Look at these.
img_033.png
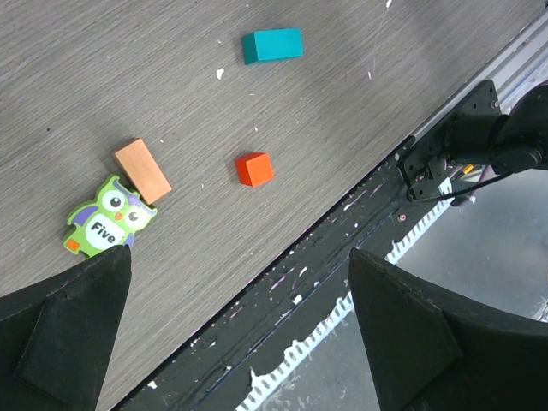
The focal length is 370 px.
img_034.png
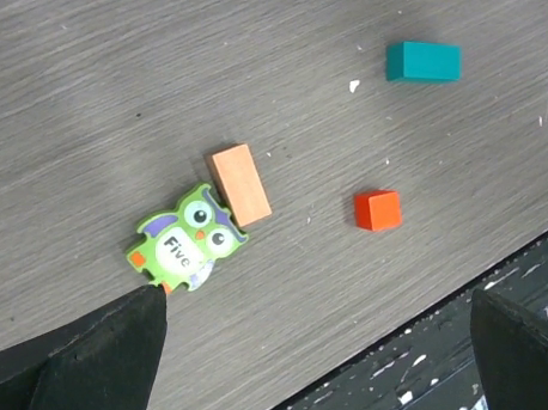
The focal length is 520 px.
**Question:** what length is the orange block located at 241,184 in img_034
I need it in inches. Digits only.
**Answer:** 2.0

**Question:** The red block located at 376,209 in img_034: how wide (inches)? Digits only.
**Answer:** 1.4

